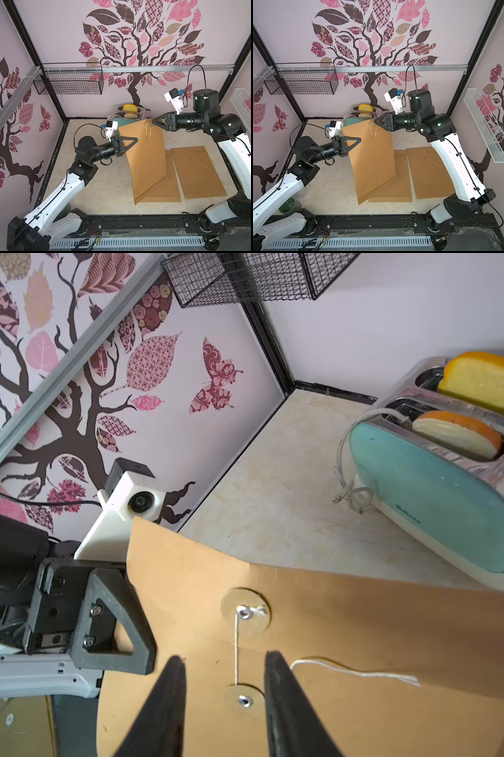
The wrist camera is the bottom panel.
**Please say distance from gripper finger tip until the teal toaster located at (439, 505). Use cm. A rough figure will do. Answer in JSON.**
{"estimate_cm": 41}

